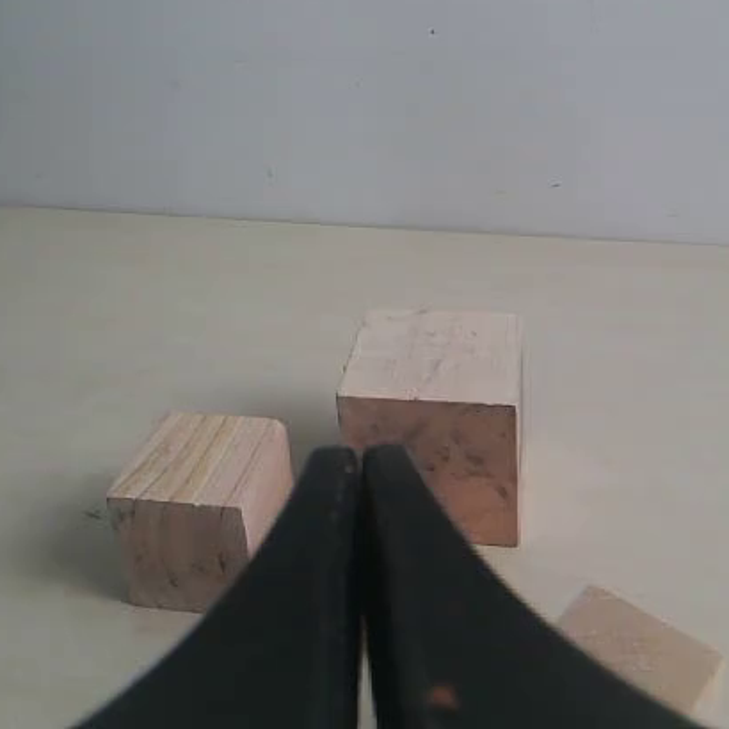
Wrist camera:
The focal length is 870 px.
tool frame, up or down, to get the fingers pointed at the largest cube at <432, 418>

down

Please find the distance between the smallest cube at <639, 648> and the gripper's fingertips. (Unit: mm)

213mm

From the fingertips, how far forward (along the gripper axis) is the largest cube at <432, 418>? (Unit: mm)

229mm

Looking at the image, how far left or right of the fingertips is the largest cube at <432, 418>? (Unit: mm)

39mm right

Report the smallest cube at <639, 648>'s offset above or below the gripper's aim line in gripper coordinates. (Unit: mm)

143mm down

